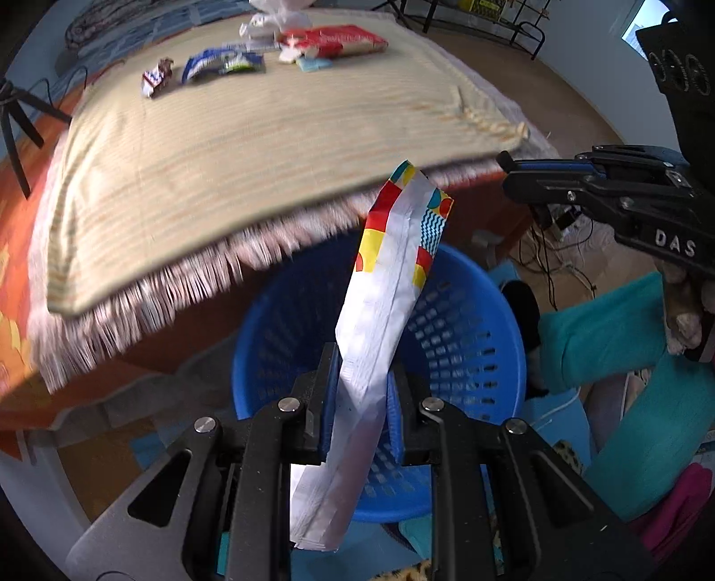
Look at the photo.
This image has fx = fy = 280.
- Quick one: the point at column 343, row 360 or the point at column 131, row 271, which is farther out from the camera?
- the point at column 131, row 271
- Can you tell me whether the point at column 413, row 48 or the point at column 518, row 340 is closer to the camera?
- the point at column 518, row 340
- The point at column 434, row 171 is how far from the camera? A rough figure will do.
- 21cm
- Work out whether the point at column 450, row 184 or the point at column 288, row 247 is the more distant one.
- the point at column 450, row 184
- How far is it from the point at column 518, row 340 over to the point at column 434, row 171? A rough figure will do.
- 17cm
